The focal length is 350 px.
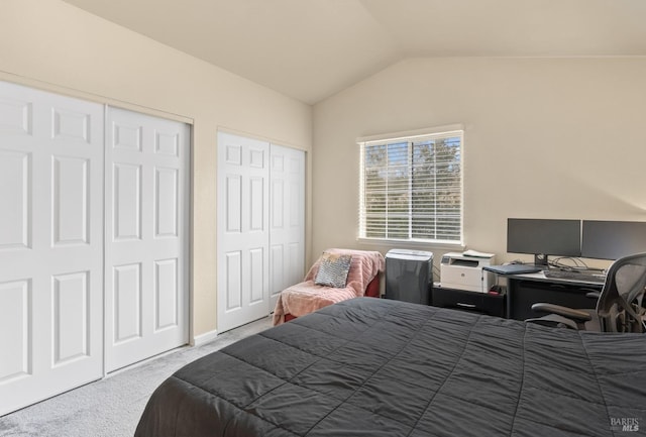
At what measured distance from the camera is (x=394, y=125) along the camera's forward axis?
419 cm

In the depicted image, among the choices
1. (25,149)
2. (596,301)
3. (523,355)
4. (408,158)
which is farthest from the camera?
(408,158)

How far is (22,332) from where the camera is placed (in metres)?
2.28

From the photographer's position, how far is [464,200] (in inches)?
149

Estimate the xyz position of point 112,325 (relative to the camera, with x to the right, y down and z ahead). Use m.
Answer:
(-1.63, 0.83, 2.74)

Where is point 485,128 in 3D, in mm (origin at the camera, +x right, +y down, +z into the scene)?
(1664, -923, 3639)

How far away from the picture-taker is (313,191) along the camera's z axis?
4.81 m

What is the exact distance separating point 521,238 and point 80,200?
3.66m

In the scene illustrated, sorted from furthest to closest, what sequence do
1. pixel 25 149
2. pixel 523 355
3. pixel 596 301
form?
pixel 596 301, pixel 25 149, pixel 523 355

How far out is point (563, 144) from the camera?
129 inches

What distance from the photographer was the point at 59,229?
7.96 feet

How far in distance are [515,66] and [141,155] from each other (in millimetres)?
3549

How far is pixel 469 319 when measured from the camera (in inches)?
75.7

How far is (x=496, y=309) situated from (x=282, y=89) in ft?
10.7

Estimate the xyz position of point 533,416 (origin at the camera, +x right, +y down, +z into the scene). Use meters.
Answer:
(0.61, 0.58, 1.03)

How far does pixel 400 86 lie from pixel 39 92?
3378mm

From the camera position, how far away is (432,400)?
113 centimetres

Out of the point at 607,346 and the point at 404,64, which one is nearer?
the point at 607,346

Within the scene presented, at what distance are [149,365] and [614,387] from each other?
300cm

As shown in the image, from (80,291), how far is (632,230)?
4.22 meters

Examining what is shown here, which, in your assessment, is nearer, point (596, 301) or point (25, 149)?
point (25, 149)

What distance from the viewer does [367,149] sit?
4.43m
